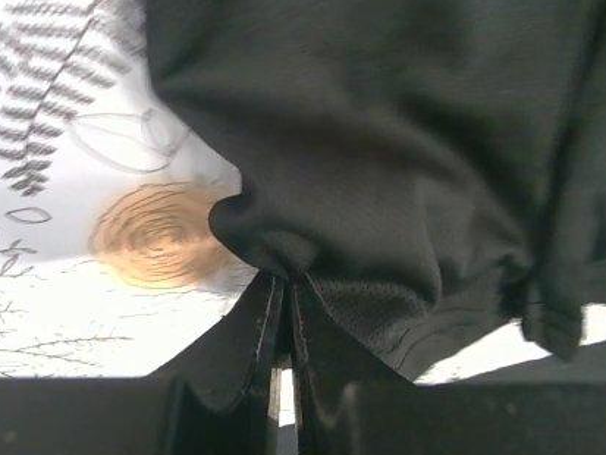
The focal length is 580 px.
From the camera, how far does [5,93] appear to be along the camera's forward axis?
11.4 cm

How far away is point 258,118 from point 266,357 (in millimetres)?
60

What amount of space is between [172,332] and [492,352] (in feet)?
0.502

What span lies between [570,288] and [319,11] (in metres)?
0.134

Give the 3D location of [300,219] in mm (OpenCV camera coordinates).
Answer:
(-1, -2, 140)

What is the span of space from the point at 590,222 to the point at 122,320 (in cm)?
14.7

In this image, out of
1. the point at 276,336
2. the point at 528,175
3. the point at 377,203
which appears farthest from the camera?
the point at 528,175

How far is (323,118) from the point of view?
0.134 metres

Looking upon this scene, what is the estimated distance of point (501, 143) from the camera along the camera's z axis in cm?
15.7

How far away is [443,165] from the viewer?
0.154 meters

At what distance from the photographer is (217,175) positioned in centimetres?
14.6

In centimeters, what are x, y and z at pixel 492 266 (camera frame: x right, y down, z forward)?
(6.0, 1.2, 18.5)

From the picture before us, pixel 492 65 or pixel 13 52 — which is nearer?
pixel 13 52

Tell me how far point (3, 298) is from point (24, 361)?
28 mm

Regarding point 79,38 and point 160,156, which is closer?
point 79,38

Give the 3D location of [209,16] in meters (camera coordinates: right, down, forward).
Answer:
(-0.019, -0.043, 0.116)

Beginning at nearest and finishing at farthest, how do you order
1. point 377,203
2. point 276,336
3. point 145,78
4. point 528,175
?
1. point 276,336
2. point 145,78
3. point 377,203
4. point 528,175

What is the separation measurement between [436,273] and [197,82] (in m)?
0.084

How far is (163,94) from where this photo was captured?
0.124 m

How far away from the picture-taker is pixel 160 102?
0.417 feet

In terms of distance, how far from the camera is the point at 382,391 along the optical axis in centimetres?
3.4

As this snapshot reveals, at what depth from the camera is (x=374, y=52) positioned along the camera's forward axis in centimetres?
13.2
